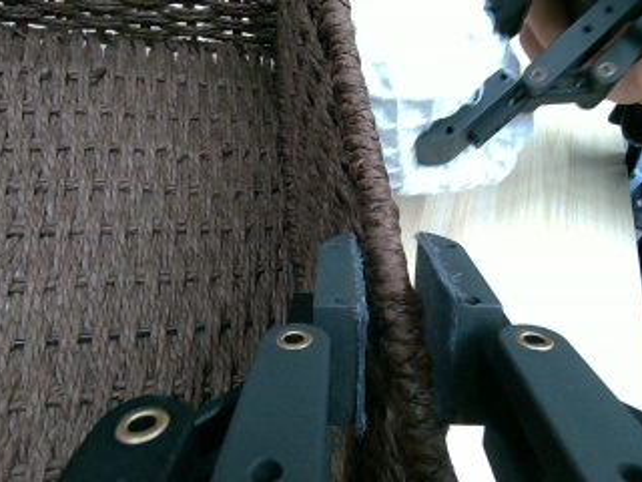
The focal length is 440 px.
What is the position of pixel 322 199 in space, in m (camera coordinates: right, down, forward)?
(0.001, -0.016, 0.166)

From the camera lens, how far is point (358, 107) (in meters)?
0.125

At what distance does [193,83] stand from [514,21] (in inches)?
6.91

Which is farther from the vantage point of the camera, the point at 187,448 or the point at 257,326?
the point at 257,326

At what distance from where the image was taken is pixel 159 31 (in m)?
0.264

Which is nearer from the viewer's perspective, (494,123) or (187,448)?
(187,448)

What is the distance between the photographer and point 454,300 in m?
0.075

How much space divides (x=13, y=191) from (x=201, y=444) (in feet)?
0.697

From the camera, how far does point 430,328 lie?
8.4 centimetres

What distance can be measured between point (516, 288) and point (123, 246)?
0.212 metres

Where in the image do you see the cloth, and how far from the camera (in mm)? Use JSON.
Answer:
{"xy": [436, 91], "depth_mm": 154}

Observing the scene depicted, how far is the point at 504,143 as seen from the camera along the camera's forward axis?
181mm

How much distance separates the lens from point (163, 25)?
0.263 m

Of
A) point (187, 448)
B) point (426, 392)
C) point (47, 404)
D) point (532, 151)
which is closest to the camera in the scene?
point (187, 448)

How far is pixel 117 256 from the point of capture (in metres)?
0.213

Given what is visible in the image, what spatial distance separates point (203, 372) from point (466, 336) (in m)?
0.149

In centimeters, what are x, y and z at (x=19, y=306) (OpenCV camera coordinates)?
(-13.1, 2.8, 19.8)

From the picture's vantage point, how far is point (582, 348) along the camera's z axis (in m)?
0.232
